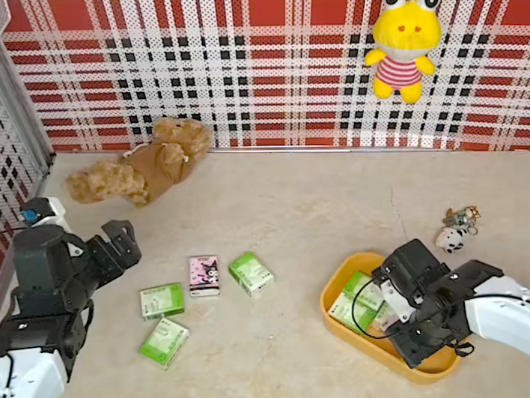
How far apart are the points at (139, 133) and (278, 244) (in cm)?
43.4
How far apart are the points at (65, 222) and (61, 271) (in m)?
0.12
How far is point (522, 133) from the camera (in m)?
1.25
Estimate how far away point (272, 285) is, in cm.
100.6
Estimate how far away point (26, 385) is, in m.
0.52
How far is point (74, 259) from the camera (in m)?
0.72
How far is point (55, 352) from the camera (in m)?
0.56
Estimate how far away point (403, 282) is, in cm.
73.7
